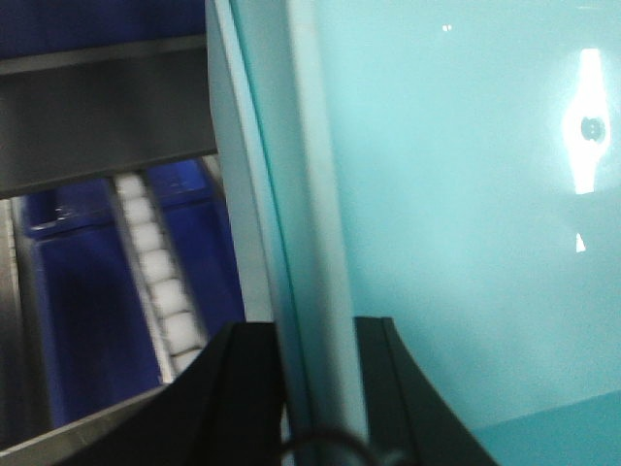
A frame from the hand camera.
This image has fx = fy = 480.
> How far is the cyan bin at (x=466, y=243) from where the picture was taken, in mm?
Somewhere near 189 millimetres.
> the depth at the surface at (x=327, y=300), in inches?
Approximately 3.3 inches.
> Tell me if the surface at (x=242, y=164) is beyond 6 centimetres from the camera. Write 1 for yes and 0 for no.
1
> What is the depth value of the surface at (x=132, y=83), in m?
Close to 0.596 metres.
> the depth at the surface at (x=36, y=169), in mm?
Roughly 477 millimetres.
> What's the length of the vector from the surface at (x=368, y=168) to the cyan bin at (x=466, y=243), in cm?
Around 5.1 centimetres.
